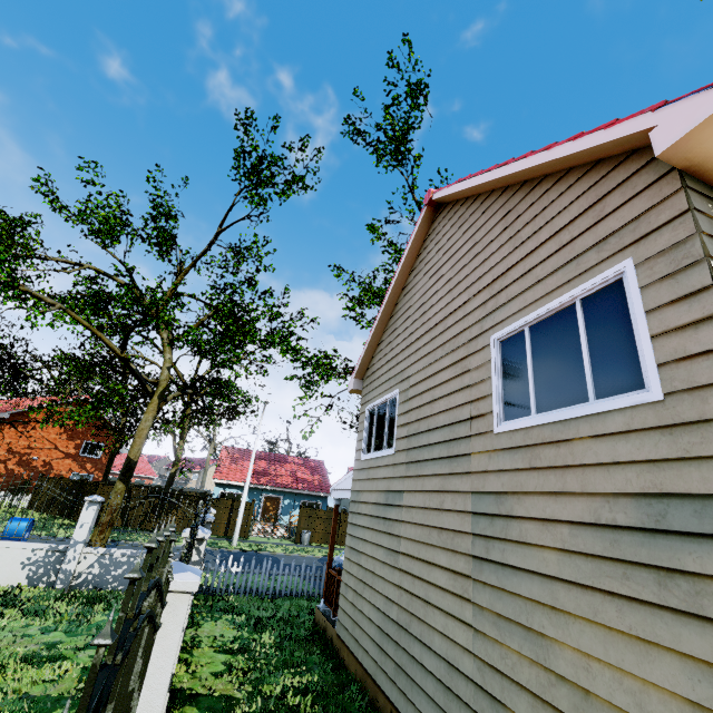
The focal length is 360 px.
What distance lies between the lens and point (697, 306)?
277 cm

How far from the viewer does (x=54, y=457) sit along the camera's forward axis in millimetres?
32812

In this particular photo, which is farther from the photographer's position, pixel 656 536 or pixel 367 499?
pixel 367 499

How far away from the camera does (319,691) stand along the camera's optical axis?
6148 millimetres

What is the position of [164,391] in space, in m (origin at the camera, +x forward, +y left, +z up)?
(15.22, 8.20, -1.50)

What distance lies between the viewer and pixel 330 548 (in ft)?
33.4

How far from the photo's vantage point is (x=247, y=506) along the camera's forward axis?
86.7 ft

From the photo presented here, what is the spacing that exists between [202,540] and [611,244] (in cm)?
685

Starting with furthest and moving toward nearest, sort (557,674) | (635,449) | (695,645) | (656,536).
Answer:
(557,674) > (635,449) > (656,536) > (695,645)

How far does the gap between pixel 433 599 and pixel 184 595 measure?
3.61 m

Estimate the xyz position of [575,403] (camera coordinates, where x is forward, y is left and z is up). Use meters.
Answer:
(3.65, -2.24, -0.49)

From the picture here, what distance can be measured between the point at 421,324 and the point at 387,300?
1.93 metres

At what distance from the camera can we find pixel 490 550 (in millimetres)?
4207

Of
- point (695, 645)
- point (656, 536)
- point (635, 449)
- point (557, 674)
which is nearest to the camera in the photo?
point (695, 645)

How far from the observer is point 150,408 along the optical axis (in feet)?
48.0

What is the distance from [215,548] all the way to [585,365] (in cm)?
2315

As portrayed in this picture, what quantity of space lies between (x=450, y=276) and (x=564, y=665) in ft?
18.1

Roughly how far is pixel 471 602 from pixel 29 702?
6155mm

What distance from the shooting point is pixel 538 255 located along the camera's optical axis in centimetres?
459

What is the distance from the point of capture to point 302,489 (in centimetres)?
3216

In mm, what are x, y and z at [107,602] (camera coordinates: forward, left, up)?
(9375, 6548, -6460)

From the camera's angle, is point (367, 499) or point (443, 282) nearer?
point (443, 282)

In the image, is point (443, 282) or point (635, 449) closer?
point (635, 449)
